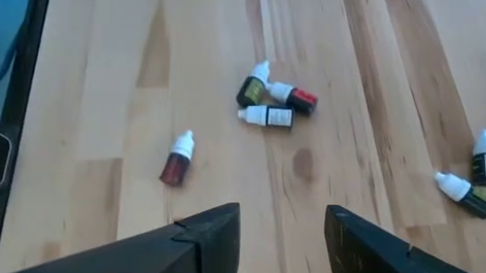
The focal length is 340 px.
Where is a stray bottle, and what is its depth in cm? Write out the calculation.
Position in the image: (177, 165)
Edges: (169, 185), (190, 131)
Span in pixels = √((190 − 169)² + (185 − 131)²) = 58 px
Real span ≈ 4.9 cm
Distance = focal length × real span / span in pixels = 340 × 4.9 / 58 = 28.7 cm
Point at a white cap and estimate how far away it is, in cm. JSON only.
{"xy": [453, 185], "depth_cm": 25.9}
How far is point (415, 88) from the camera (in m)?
0.309
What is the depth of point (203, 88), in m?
0.311
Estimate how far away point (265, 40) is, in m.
0.330
